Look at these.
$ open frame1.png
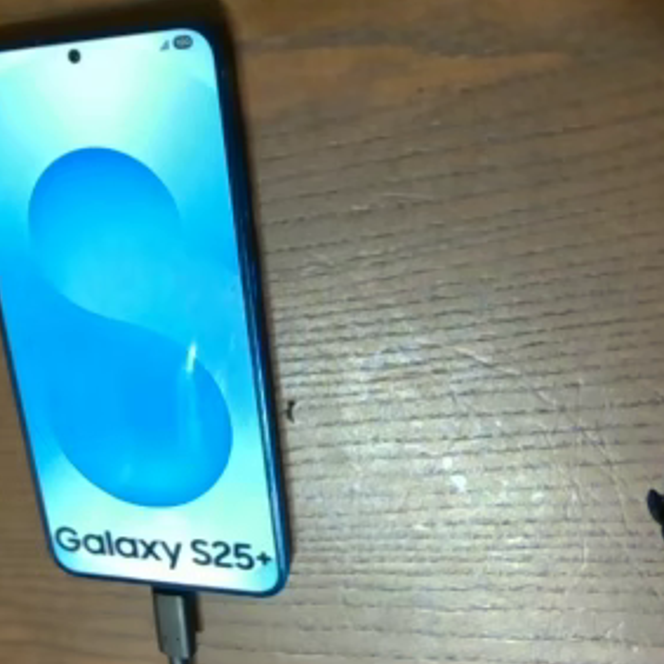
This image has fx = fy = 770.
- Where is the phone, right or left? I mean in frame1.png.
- Left
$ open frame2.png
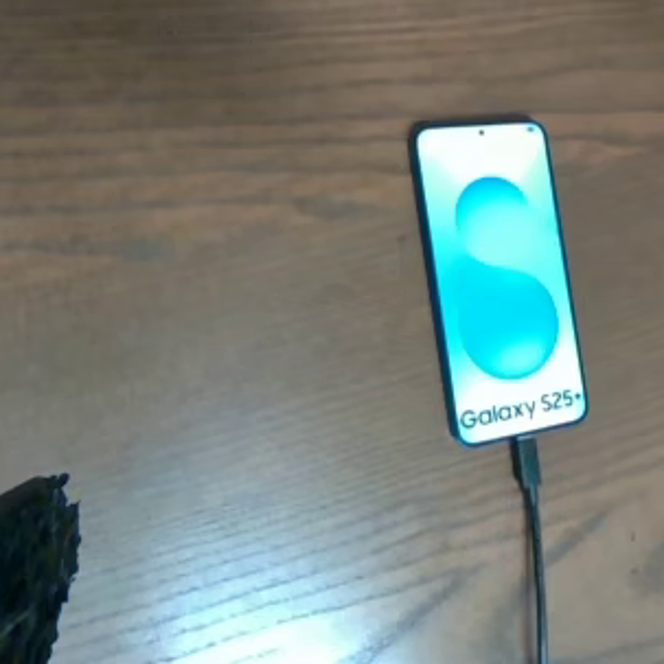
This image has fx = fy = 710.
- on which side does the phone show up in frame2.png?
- Right
